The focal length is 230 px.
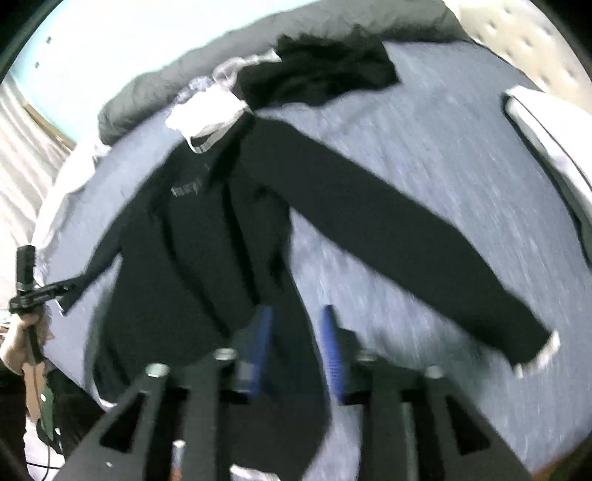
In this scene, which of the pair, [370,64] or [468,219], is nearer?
[468,219]

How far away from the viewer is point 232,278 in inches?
10.56

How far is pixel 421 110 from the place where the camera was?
12.34 inches

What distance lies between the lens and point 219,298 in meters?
0.262

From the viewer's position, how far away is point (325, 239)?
26.6cm

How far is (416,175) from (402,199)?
0.224 ft

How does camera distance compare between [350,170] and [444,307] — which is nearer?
[444,307]

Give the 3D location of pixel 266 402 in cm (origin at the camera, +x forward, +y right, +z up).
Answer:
(18.9, -2.8, -14.6)

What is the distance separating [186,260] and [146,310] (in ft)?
0.353

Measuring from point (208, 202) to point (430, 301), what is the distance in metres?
0.334

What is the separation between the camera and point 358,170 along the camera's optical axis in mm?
259

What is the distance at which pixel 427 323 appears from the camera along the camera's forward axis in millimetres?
180

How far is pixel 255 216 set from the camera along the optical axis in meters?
0.297

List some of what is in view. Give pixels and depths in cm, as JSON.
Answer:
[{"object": "sweatshirt", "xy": [207, 259], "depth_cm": 29.3}]

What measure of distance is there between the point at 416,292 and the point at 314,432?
6.55 inches

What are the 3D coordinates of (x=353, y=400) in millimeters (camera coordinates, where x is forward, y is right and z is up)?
(64, 20, -50)

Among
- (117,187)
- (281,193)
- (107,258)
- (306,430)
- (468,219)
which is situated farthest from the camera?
(117,187)

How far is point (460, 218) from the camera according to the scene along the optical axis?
21.7 cm
